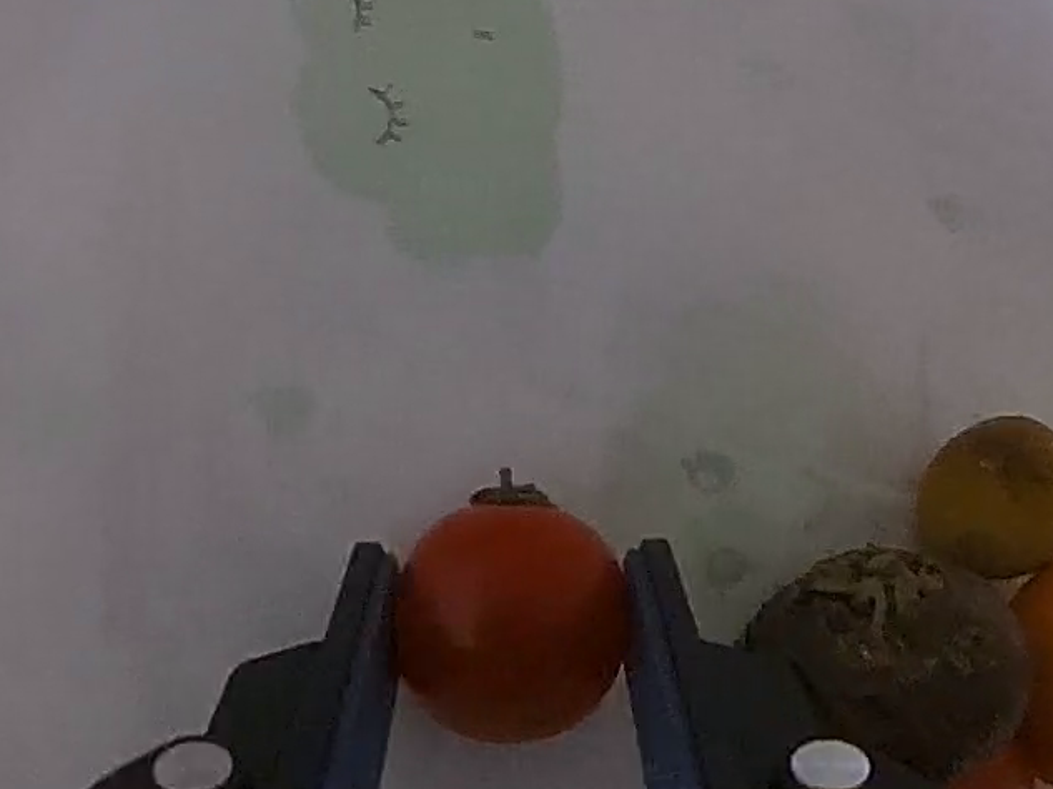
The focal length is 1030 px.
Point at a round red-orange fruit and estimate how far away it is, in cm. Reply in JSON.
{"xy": [516, 606], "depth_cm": 10.9}
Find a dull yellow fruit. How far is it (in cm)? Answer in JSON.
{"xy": [997, 493], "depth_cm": 13.9}
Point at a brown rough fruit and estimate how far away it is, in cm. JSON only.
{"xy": [914, 658], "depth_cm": 11.4}
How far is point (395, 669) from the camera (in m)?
0.11
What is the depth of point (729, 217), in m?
0.17
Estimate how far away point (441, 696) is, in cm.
11.1
